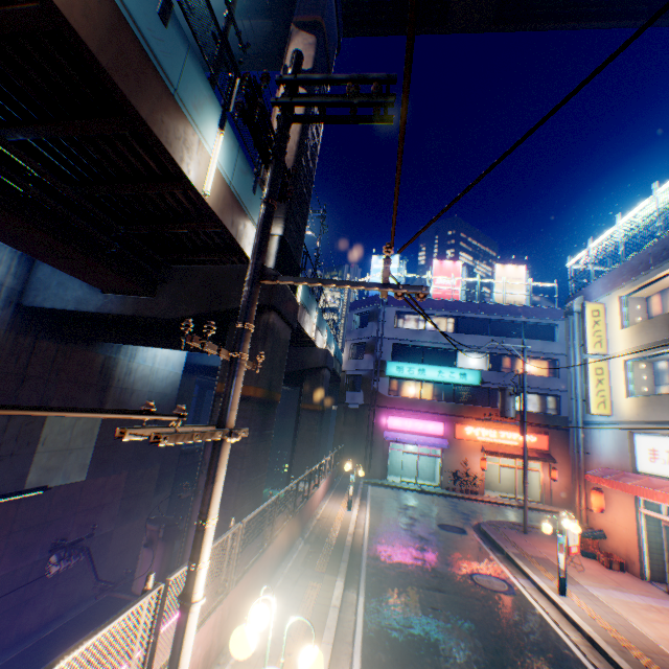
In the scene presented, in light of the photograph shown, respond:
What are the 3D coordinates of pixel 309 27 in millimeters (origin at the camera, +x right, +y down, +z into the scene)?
(-1125, -14044, 15312)

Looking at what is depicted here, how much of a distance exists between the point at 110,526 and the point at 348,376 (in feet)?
66.1

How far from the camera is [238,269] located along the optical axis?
11.9 meters

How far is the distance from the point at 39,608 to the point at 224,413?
1904cm

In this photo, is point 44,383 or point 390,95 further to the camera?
point 44,383

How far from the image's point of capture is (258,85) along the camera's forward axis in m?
4.29

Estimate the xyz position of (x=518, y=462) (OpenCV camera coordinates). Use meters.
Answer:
(16.07, 11.16, 29.14)

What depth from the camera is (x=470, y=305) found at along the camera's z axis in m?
29.7

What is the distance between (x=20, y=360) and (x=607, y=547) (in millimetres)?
25152

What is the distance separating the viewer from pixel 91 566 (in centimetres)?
912

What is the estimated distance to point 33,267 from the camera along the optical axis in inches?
509

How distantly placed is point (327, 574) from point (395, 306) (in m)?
23.5

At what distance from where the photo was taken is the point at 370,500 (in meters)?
20.4

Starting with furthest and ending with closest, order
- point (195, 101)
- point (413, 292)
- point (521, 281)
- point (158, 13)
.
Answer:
1. point (521, 281)
2. point (195, 101)
3. point (158, 13)
4. point (413, 292)

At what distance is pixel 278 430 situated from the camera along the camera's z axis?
5488cm

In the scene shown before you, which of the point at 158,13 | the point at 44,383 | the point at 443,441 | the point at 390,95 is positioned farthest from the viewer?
the point at 443,441

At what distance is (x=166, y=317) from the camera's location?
1173 cm

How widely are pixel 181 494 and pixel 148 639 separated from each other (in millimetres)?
5183

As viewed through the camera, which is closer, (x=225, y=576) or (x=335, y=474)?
(x=225, y=576)

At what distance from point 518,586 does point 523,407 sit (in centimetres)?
940

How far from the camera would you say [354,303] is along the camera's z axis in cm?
3322

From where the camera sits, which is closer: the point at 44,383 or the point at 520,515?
the point at 44,383

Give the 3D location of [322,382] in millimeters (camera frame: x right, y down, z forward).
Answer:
(-898, 3552, 24984)
